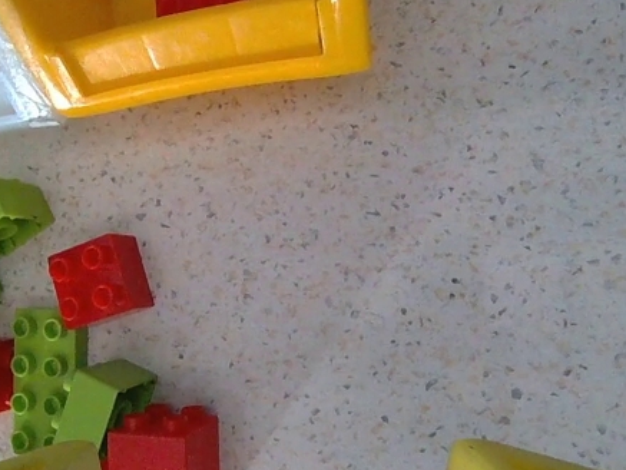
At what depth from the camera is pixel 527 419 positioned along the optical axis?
198 millimetres

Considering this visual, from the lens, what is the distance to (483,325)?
0.203m

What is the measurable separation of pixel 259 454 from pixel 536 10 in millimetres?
192

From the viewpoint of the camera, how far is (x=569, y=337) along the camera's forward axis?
197 mm

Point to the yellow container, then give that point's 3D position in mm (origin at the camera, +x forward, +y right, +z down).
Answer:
(205, 48), at (188, -36, -63)

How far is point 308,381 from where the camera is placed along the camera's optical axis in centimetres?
21.4

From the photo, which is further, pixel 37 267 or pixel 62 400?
pixel 37 267

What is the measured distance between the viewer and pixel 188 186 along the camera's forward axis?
229 millimetres

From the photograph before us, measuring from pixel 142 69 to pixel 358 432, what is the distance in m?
0.153

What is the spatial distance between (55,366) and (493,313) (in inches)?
6.93

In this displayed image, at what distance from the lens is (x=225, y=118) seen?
8.97 inches

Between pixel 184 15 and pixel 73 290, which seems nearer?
pixel 184 15

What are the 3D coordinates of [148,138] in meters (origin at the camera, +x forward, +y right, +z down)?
(0.234, -0.070, -0.041)

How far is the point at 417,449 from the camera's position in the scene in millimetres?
204

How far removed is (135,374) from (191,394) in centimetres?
2.4

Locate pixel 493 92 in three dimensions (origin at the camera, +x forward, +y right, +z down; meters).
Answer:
(0.207, 0.064, -0.050)

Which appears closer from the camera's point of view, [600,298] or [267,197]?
[600,298]

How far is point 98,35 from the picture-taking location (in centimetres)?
19.0
